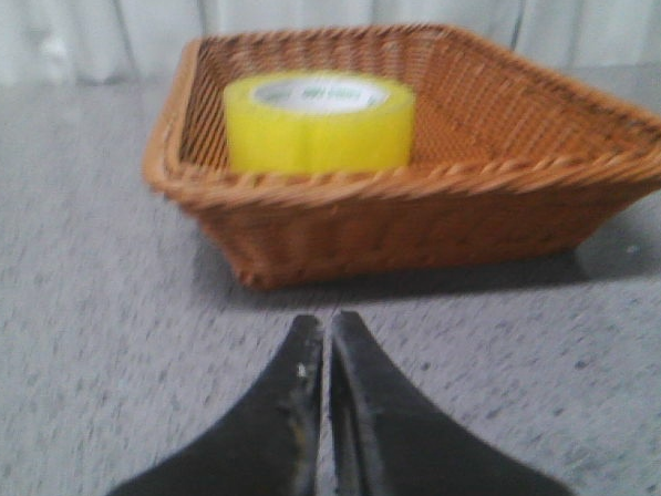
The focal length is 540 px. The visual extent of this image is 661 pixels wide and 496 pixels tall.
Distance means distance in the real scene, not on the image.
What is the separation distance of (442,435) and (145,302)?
201mm

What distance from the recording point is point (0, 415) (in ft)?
0.63

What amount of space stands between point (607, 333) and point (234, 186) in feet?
0.53

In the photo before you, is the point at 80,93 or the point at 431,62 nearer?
the point at 431,62

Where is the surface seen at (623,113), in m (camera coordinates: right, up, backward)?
(0.148, 0.068, -0.277)

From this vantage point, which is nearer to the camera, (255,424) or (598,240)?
(255,424)

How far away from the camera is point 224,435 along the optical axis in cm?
6.8

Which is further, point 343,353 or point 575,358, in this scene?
point 575,358

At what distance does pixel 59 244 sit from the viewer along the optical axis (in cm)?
28.8

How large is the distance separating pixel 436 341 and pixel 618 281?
10.1 cm

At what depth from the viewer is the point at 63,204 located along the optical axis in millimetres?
328

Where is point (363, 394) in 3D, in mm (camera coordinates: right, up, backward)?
(5, -21, -80)

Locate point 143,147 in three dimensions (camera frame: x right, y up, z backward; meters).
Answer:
(-0.141, 0.076, -0.409)

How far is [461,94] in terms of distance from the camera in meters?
0.43

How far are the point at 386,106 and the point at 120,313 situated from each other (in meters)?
0.17

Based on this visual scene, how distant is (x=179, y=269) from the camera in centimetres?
26.7

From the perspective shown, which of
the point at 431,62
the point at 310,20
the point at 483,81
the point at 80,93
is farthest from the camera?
the point at 310,20

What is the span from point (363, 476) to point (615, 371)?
182 millimetres

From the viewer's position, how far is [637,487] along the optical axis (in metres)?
0.17

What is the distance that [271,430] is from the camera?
0.07m

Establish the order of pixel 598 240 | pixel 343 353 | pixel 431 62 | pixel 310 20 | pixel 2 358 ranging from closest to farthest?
pixel 343 353, pixel 2 358, pixel 598 240, pixel 431 62, pixel 310 20

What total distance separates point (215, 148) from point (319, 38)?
0.706 feet

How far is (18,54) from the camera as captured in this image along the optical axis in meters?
0.56
